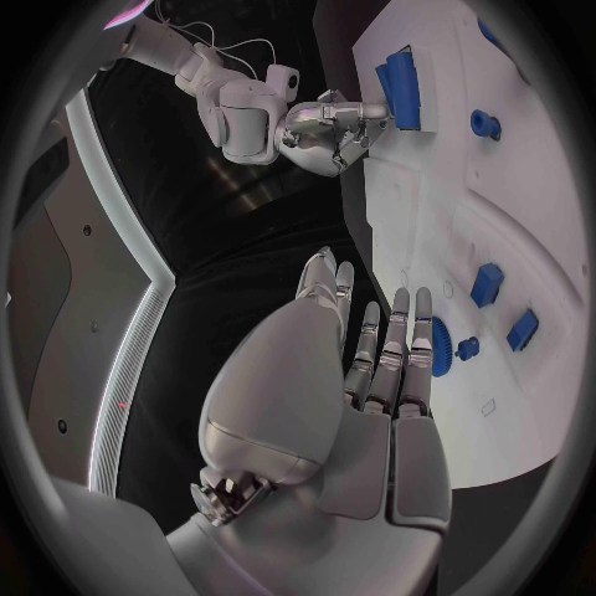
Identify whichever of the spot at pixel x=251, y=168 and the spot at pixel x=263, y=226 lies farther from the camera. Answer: The spot at pixel x=263, y=226
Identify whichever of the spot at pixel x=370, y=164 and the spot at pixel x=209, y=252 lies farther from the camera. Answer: The spot at pixel x=209, y=252
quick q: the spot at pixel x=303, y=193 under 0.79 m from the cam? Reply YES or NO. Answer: NO
